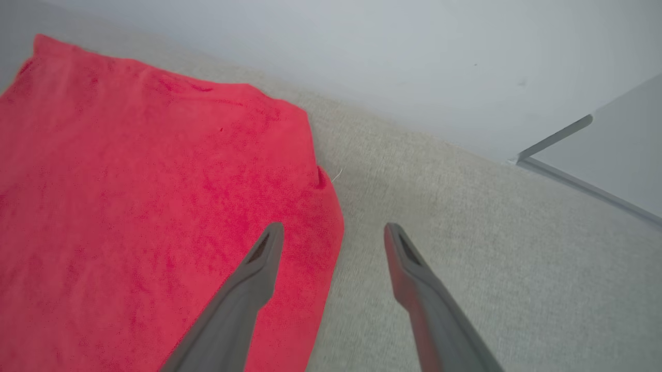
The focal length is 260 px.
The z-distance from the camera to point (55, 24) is 9.9 inches.
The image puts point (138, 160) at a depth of 8.1 inches.
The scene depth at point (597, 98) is 12.0 inches.
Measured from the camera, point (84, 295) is 6.7 inches away.
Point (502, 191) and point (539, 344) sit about 5.1 inches from each other.
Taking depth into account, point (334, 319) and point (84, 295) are 6.9 inches apart.
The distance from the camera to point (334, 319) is 7.3 inches.
